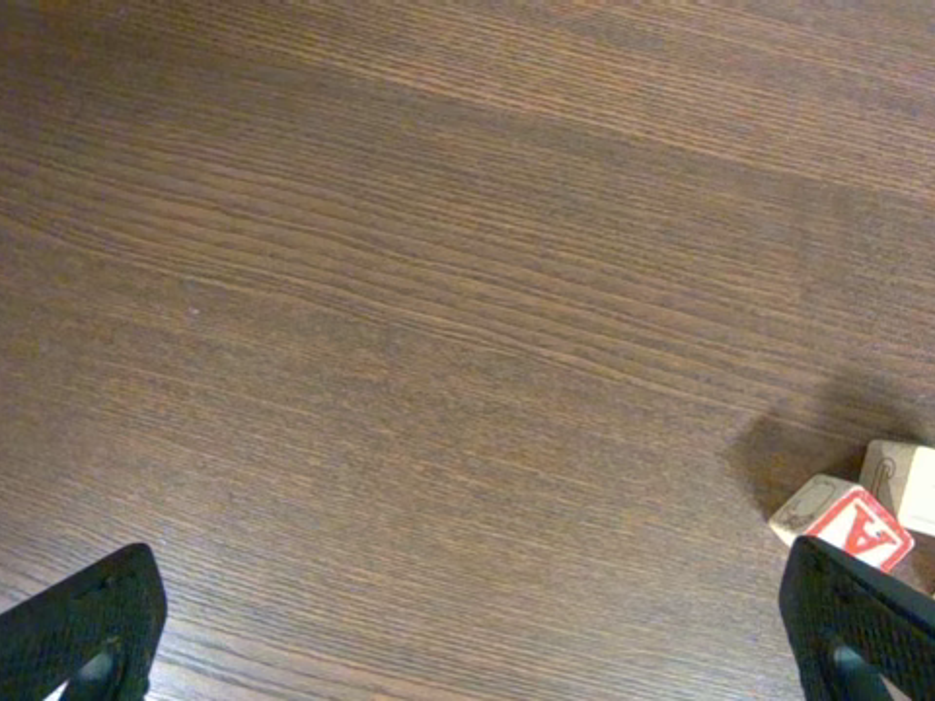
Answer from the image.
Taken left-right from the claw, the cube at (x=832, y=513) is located 13.0 centimeters to the right.
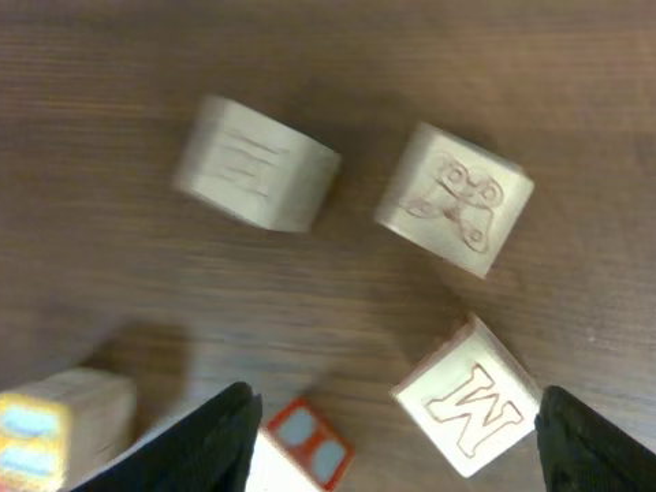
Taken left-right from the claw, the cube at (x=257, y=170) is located 3.9 centimeters to the left.
